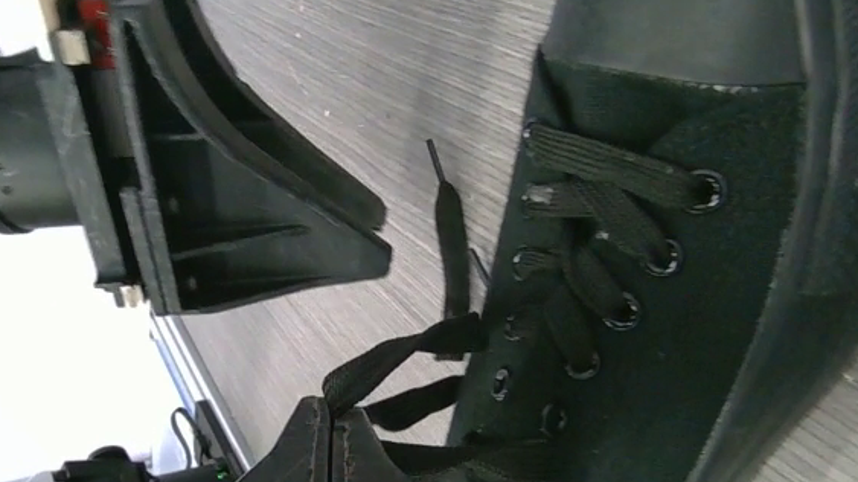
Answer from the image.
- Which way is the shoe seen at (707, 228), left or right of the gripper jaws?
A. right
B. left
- A
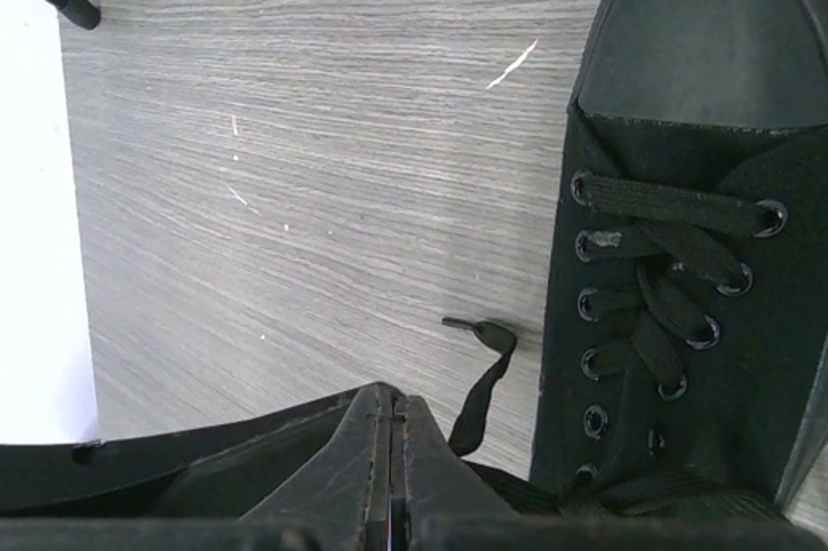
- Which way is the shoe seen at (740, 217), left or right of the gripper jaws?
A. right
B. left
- A
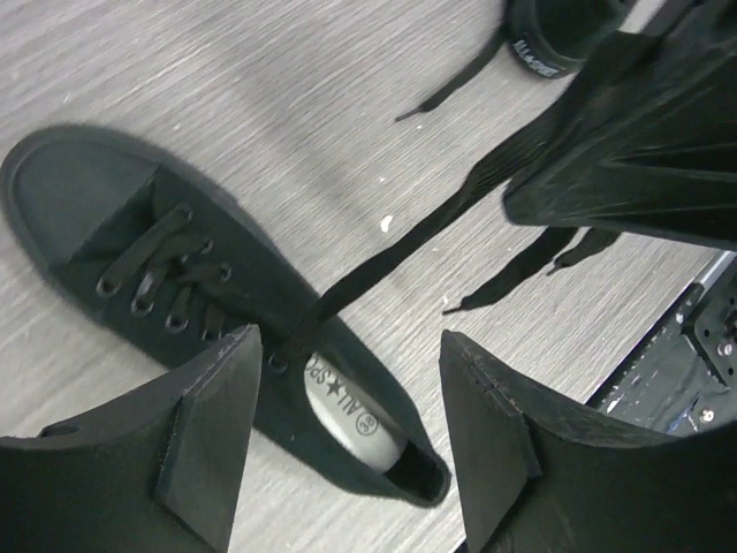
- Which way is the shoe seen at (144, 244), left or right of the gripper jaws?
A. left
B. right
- A
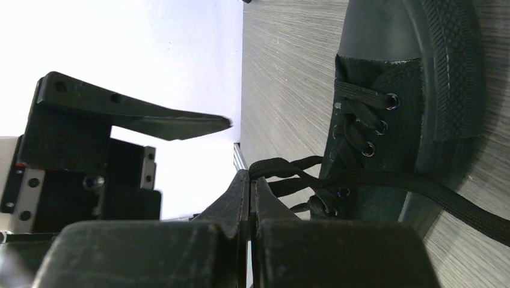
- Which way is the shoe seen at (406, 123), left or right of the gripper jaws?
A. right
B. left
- A
